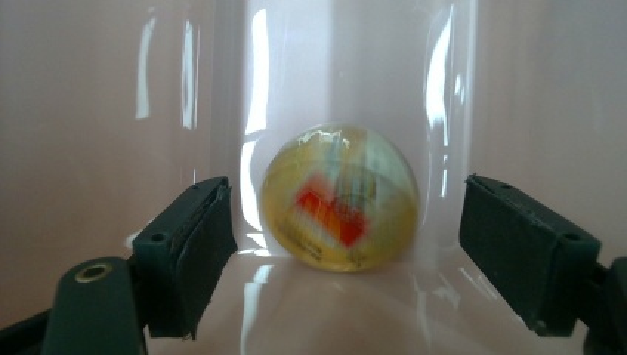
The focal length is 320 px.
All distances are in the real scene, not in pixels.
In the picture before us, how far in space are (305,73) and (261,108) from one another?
1.24 inches

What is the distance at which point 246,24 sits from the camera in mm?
177

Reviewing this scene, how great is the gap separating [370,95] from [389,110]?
0.044ft

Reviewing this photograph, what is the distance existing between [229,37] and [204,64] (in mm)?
20

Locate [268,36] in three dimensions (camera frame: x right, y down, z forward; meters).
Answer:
(-0.024, -0.078, 0.176)

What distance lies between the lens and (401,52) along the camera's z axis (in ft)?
0.571

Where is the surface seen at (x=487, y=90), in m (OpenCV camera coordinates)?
(0.094, -0.046, 0.171)

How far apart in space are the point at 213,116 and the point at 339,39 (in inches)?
3.22

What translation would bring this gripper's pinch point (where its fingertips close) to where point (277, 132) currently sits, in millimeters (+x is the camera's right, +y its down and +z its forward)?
(-30, -32, 67)

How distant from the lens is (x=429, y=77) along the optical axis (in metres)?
0.175

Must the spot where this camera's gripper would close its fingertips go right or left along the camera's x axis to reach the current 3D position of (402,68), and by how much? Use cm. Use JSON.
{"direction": "right", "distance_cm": 3.9}

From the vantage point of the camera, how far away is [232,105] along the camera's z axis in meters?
0.180

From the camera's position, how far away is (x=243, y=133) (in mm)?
181

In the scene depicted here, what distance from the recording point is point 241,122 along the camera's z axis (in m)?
0.181

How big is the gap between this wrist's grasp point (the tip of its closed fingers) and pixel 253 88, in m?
0.097

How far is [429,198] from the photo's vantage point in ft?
0.593

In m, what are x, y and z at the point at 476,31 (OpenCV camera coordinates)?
(0.089, -0.078, 0.171)

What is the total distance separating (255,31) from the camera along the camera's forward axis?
177 mm

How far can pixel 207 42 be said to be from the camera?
178mm

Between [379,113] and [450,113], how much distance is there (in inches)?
1.55
